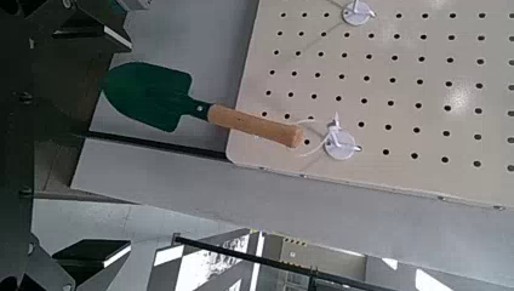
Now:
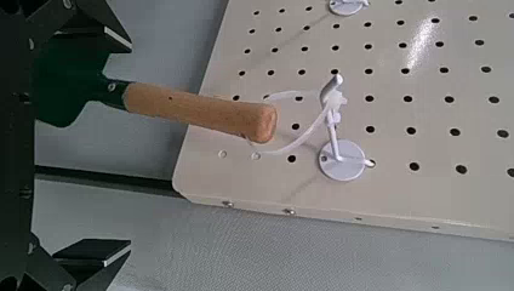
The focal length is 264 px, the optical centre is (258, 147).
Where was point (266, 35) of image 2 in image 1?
[291, 39]
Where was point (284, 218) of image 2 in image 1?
[299, 179]
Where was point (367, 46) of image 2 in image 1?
[369, 56]
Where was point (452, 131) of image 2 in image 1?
[415, 129]
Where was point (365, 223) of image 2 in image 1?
[352, 185]
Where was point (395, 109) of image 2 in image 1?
[380, 111]
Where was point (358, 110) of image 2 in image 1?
[355, 109]
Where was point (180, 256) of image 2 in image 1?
[230, 199]
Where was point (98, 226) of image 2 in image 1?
[172, 178]
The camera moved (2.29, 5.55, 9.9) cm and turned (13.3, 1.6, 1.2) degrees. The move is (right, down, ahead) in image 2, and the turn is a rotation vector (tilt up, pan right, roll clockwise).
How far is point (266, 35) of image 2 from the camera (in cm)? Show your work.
Same point in image 1: (291, 39)
Lens distortion: small
With the camera's turn undone = (291, 39) rotated by (-13.3, -1.6, -1.2) degrees = (280, 105)
Parallax in y = 105 - 35 = 70 px
Pixels from centre = 105 - 147 = -42 px
Depth = (focal length · move down - pixels from centre · move ahead) / parallax = (264 · 5.55 - (-42) · 9.9) / 70 = (1465.2 - (-415.8)) / 70 = 1881 / 70 = 26.9 cm
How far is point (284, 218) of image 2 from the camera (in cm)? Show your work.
Same point in image 1: (299, 179)
Lens distortion: small
With the camera's turn undone = (299, 179) rotated by (-13.3, -1.6, -1.2) degrees = (295, 243)
Parallax in y = 243 - 218 = 25 px
Pixels from centre = 243 - 147 = 96 px
Depth = (focal length · move down - pixels from centre · move ahead) / parallax = (264 · 5.55 - 96 · 9.9) / 25 = (1465.2 - 950.4) / 25 = 514.8 / 25 = 20.6 cm
